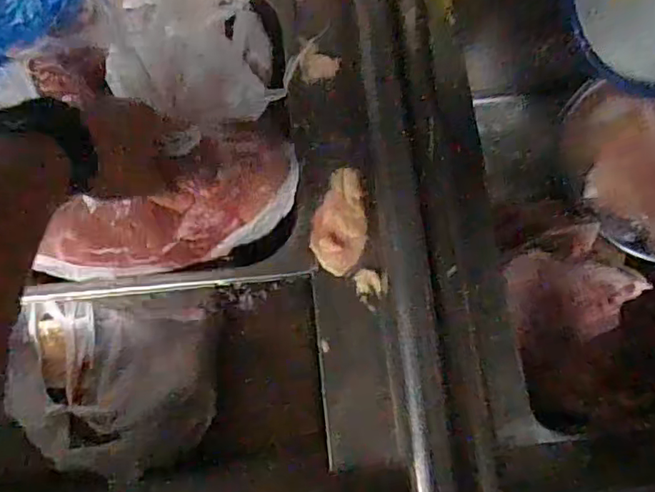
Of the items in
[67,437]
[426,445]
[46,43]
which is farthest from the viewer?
[67,437]

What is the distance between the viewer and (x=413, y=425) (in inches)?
18.49

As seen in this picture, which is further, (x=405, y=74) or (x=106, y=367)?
(x=106, y=367)

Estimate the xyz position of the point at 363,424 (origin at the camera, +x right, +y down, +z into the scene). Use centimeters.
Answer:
(3.2, 15.9, 51.7)

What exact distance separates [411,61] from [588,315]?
1.263ft

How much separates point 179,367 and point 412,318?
36.7cm

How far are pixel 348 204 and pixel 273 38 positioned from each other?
0.204 metres

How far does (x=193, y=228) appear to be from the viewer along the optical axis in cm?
51.3

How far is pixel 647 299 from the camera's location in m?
0.822

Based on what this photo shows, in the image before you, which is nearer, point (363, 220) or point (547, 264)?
point (363, 220)

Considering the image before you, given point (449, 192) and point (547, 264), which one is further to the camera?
point (547, 264)

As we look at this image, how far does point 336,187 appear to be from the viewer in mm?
550

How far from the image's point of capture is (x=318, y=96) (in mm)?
581

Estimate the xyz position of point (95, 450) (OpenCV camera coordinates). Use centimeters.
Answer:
(-27.5, 24.2, 69.3)

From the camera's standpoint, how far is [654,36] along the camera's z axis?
0.639m

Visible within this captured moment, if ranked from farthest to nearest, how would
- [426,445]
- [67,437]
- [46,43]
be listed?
[67,437]
[46,43]
[426,445]

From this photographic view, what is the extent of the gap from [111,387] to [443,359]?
0.433 meters

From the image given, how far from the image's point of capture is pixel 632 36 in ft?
2.145

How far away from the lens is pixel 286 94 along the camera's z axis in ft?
1.931

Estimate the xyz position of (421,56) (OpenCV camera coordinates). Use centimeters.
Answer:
(9.7, -19.6, 58.0)

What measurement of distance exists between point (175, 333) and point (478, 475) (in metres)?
0.412

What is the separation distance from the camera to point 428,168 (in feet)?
1.765

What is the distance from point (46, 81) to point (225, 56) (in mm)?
173
